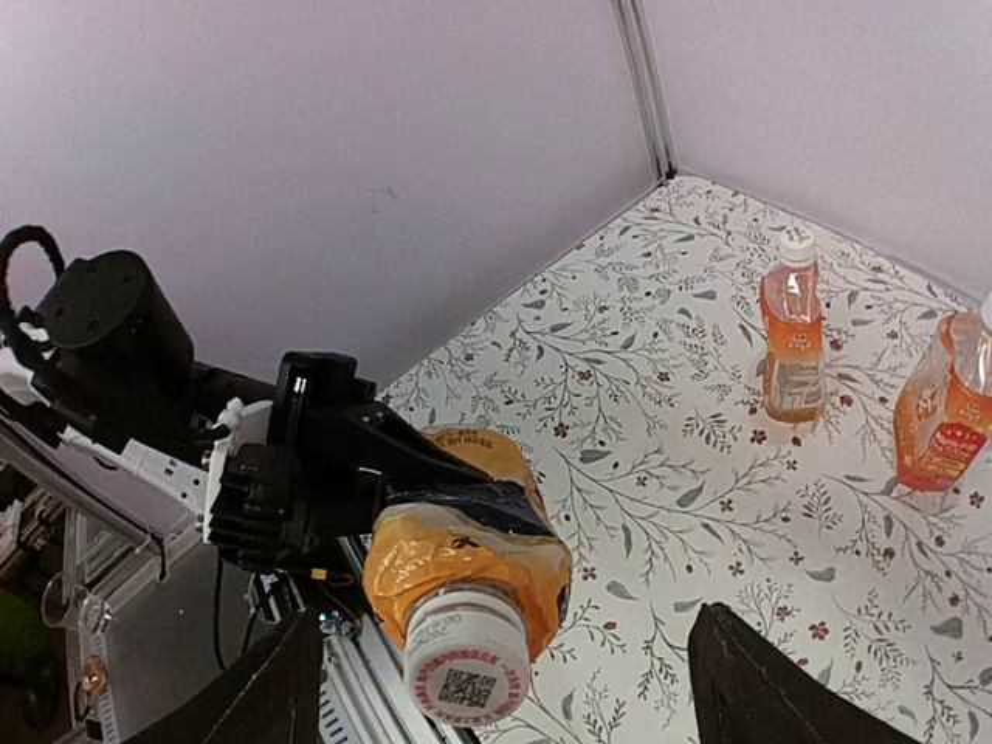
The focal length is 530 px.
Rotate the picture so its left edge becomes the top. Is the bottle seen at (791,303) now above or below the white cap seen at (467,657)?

Below

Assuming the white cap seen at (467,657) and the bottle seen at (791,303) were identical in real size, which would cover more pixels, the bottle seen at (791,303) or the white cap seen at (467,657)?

The white cap

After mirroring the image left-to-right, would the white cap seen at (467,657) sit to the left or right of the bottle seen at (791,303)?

Right

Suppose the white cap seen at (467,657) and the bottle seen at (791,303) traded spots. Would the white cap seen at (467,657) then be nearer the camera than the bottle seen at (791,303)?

No

